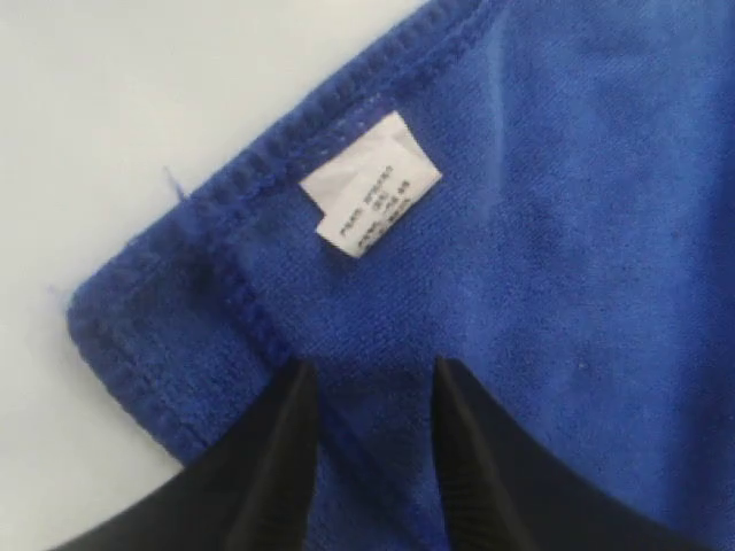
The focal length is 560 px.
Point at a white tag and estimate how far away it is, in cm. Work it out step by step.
Pixel: (371, 185)
Endpoints: (316, 230), (420, 149)
Apparent size = √((420 - 316)² + (230 - 149)²) = 132 px
True size ≈ 2.9 cm
Depth = focal length × true size / apparent size = 560 × 2.9 / 132 = 12.3 cm
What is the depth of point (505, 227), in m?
0.135
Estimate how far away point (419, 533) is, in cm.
13.2
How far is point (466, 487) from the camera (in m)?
0.086
